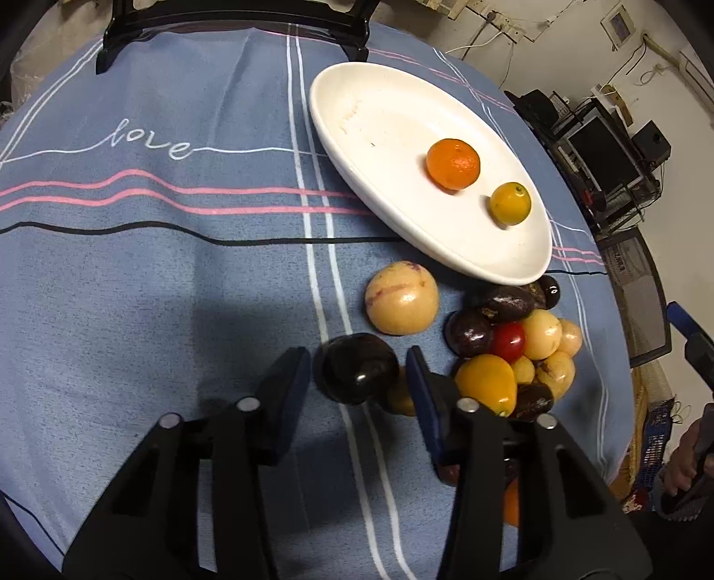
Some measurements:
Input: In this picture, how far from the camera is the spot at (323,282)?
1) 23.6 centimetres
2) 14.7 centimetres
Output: 2
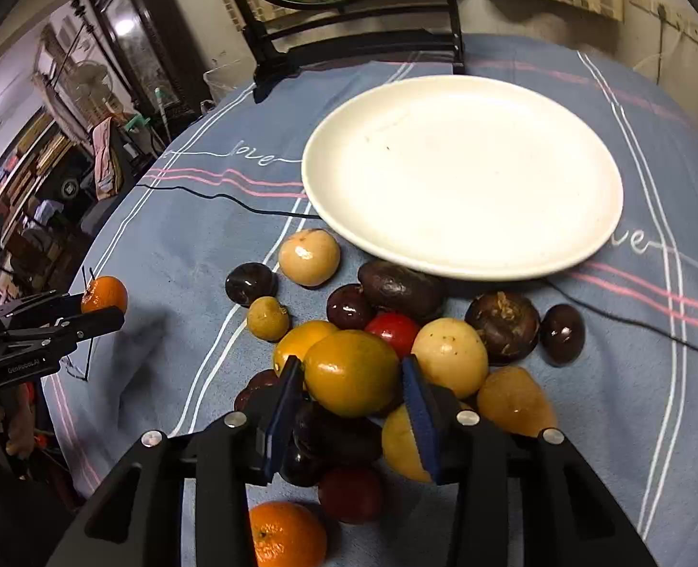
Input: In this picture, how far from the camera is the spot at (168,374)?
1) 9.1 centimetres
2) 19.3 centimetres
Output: 2
